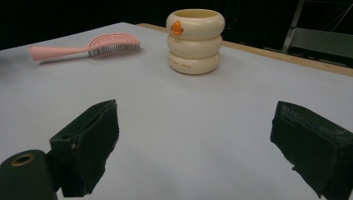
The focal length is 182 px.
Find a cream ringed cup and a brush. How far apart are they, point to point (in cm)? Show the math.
Cream ringed cup: at (194, 40), depth ~ 29.7 cm
Brush: at (85, 49), depth ~ 39.1 cm
Offset across the image ~ 22.7 cm
Depth offset = 39.1 - 29.7 = 9.4 cm
Total distance = sqrt(offset across the image**2 + depth offset**2) = sqrt(22.7**2 + 9.4**2) = 24.6 cm
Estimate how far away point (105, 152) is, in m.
0.077
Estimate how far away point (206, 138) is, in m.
0.212
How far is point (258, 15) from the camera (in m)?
1.639
